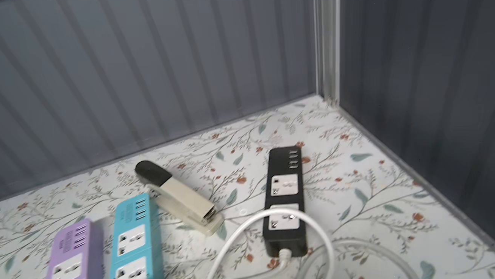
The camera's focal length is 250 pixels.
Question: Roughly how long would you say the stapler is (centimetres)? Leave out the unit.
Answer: 15.0

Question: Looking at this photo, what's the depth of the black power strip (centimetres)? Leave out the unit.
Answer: 28.6

